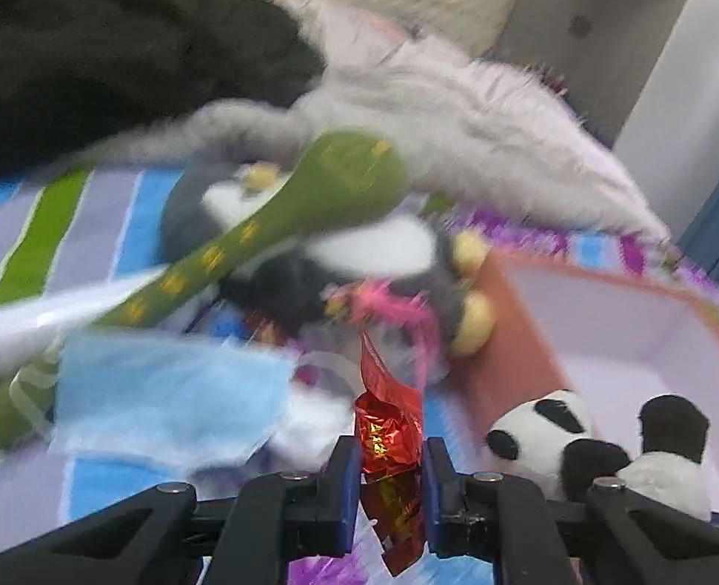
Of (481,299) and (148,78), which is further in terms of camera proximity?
(148,78)

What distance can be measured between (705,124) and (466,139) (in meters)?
1.783

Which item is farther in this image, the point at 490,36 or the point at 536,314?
the point at 490,36

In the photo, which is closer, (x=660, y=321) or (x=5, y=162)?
(x=5, y=162)

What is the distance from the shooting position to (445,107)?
103.9 centimetres

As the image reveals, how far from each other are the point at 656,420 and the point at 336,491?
0.566 feet

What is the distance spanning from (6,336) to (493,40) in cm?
209.8

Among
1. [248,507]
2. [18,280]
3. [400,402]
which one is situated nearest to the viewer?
[248,507]

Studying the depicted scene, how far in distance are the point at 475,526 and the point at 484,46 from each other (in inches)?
87.11

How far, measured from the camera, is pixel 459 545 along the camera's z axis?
0.096m

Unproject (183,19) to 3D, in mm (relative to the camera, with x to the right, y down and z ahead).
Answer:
(-232, -356, 636)

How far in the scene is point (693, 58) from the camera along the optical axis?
1.718 metres

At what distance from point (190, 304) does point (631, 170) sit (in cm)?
207.3

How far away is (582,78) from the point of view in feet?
6.876

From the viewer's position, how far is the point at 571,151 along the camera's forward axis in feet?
3.851

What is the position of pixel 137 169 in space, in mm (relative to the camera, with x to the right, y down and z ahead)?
(-267, -149, 618)

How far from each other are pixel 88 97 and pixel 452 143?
0.502m

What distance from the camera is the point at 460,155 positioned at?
0.779 metres

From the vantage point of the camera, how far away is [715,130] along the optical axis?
1969 millimetres

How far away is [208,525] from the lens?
9.0 cm

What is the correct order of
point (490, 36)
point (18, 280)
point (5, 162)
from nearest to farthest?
point (18, 280) < point (5, 162) < point (490, 36)

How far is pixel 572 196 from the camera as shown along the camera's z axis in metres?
0.910

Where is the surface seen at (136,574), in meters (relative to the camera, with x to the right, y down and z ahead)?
(-0.031, 0.038, 0.065)
